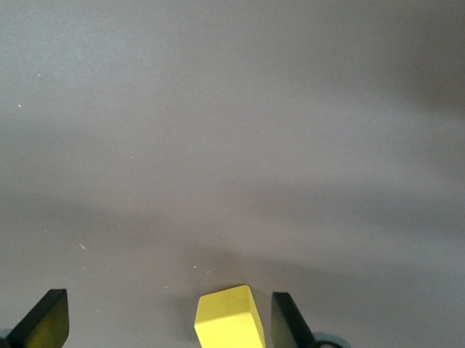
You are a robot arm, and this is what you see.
Input: How far forward until the jaws are level with the block? No need to be exact.
Output: 0.11 metres
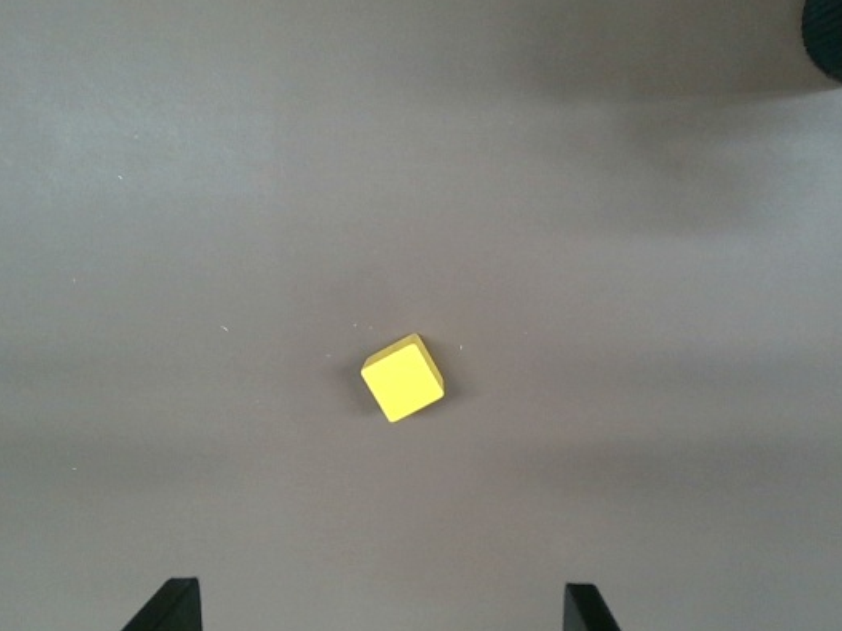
Input: How far forward until the jaws are level with the block? No need to be exact.
Output: 0.32 metres
